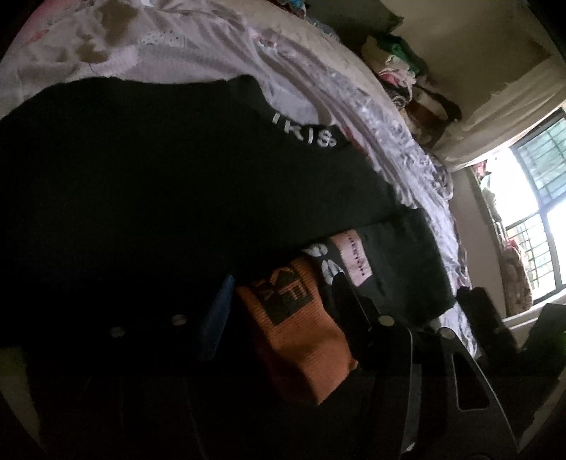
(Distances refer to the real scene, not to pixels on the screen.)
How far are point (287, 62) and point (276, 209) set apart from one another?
327 mm

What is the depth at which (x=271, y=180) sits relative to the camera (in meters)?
0.147

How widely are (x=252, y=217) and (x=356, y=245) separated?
0.098 m

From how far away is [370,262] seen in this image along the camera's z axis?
0.188 meters

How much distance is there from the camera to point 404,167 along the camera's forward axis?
1.414 feet

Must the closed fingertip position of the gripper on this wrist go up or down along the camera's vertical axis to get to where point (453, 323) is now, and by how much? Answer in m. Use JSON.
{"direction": "down", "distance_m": 0.157}

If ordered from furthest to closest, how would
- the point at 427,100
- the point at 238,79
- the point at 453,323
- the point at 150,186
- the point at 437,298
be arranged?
1. the point at 427,100
2. the point at 453,323
3. the point at 437,298
4. the point at 238,79
5. the point at 150,186

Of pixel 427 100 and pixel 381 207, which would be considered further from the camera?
pixel 427 100

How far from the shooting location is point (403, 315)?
0.192 metres

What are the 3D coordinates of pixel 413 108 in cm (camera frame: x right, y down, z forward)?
(101.2, -90.7, 129.8)

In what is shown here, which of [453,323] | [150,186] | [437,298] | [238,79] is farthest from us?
[453,323]

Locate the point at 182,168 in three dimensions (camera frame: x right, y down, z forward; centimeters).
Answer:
(-5.6, -3.2, 11.0)

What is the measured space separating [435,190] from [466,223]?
4.103 ft

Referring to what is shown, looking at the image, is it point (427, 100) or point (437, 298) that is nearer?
point (437, 298)

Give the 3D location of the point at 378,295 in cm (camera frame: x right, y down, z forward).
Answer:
(8.7, 6.4, 17.9)

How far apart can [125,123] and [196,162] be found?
0.054m

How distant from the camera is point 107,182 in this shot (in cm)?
8.0

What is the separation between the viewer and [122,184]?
0.281ft

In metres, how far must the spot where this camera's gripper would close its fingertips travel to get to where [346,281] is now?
0.043

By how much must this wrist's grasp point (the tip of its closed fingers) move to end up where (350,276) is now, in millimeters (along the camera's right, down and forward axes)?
(52, 4, 28)

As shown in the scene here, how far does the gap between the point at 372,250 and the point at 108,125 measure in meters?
0.231

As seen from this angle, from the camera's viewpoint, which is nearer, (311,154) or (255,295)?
(255,295)

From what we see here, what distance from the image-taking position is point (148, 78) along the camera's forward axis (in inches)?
4.82

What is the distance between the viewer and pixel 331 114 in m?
0.266

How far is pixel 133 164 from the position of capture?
0.092 m

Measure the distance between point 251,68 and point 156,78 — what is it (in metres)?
0.140

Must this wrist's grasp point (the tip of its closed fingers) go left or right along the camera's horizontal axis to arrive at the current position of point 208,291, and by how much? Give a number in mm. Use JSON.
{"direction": "left", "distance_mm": 34}
